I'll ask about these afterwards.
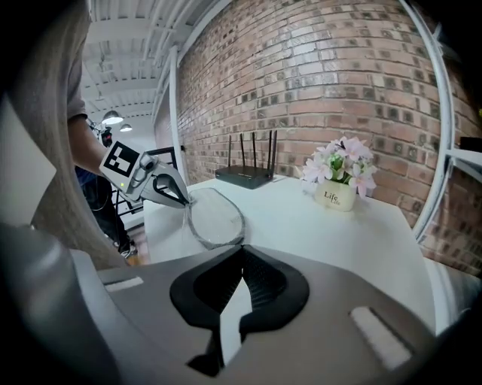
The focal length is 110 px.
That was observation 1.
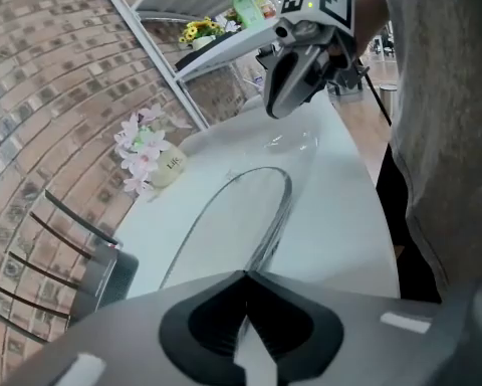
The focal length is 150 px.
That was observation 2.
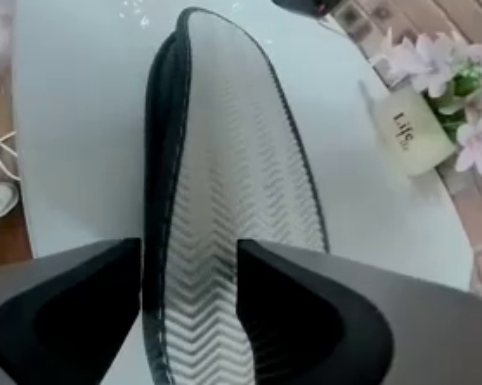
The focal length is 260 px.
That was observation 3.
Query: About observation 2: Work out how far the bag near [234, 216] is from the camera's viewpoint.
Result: That's 0.212 m.
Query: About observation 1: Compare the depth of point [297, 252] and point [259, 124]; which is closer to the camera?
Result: The closer one is point [297, 252].
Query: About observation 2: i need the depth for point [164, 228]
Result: Roughly 0.275 m from the viewpoint.
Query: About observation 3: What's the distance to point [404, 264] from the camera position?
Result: 0.286 m, roughly.
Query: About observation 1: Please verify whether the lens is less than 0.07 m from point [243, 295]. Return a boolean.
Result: False
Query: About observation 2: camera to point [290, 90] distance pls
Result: Roughly 0.152 m from the viewpoint.
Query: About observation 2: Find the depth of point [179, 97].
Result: 0.630 m.
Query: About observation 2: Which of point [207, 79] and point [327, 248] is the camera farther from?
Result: The more distant is point [207, 79].
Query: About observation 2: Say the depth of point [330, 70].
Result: Somewhere near 0.144 m.
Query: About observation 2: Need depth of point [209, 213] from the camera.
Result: The camera is 0.241 m from point [209, 213].
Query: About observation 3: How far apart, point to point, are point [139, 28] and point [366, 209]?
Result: Roughly 0.277 m.
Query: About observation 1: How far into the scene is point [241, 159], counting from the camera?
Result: Maybe 0.782 m.
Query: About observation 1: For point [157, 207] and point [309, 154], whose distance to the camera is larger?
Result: I'd go with point [309, 154].
